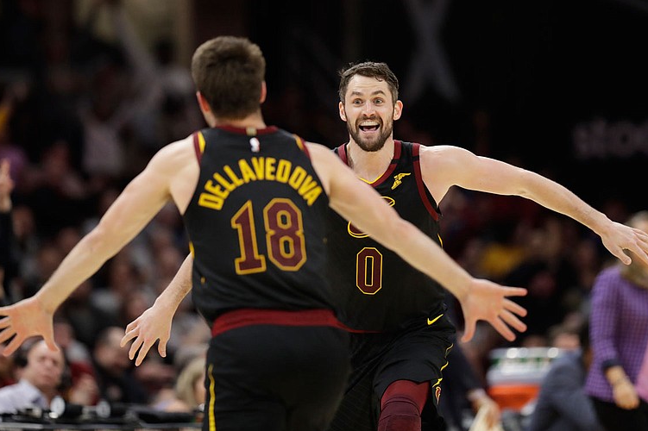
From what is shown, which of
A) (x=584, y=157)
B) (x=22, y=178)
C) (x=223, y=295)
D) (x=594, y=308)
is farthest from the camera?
(x=584, y=157)

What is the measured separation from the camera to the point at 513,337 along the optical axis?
973cm

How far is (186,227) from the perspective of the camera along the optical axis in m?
9.63

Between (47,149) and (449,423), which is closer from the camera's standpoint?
(449,423)

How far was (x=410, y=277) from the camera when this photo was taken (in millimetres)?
12992

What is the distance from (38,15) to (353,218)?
2278 cm

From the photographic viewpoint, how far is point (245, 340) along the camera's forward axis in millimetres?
9016

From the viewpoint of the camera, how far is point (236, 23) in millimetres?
35501

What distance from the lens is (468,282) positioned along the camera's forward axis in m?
9.52

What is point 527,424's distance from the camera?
2264 centimetres

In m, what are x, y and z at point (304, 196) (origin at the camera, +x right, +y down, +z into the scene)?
(-0.07, -0.07, 9.37)

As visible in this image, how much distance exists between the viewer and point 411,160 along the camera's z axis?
519 inches

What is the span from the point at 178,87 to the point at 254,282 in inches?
942

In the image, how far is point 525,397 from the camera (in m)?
24.6

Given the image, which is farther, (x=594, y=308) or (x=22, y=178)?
(x=22, y=178)

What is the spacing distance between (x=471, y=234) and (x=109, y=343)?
11.4 metres

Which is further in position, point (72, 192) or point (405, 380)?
point (72, 192)

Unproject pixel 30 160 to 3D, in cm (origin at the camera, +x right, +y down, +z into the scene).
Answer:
(-352, -66, 3004)

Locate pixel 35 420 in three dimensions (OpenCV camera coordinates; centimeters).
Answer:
(-178, 127, 1551)

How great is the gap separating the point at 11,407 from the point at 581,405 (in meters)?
5.24

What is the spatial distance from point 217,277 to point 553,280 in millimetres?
21153

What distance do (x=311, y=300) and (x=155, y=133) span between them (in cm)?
2323

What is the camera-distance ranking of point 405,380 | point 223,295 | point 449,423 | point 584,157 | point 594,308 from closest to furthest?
point 223,295, point 405,380, point 594,308, point 449,423, point 584,157
